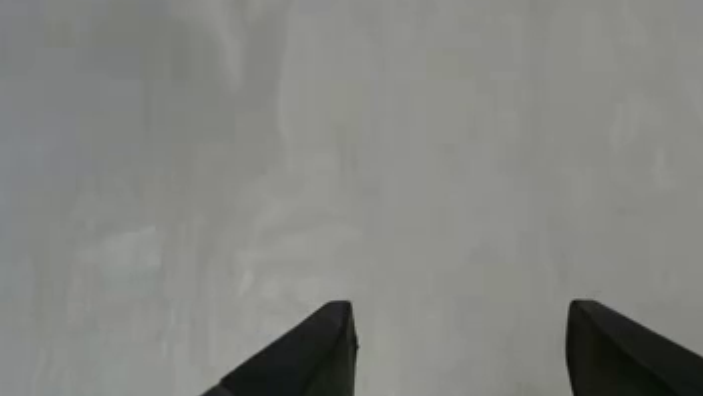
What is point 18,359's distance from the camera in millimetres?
230

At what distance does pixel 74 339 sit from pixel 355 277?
0.10 meters

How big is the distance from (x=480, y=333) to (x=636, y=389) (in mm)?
131

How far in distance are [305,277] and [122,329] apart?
0.217ft

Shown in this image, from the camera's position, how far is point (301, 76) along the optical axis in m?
0.26

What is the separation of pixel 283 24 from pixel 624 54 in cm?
13.7

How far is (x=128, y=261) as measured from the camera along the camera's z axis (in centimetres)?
24.0

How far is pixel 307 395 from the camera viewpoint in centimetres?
7.5

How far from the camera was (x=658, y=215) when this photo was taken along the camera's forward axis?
0.700 ft

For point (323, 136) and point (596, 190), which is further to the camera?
point (323, 136)

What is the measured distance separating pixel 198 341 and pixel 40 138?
114 millimetres

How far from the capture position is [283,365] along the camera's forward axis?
0.08 meters

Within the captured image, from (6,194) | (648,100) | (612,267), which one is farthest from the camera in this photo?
(6,194)

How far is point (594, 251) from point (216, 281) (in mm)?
131

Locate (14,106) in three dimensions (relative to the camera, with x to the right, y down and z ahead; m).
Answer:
(-0.139, -0.038, 0.279)

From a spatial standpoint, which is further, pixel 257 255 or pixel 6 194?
pixel 6 194

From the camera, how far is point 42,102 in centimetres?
27.7

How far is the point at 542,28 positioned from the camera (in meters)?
0.25

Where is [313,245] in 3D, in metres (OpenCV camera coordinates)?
(-0.013, 0.017, 0.231)

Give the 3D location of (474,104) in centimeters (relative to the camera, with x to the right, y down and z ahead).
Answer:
(4.7, -3.5, 24.4)

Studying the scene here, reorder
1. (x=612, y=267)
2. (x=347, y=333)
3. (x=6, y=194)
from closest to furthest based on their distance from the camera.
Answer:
(x=347, y=333) → (x=612, y=267) → (x=6, y=194)

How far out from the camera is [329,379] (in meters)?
0.09

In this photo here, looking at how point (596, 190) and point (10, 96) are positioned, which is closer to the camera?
point (596, 190)
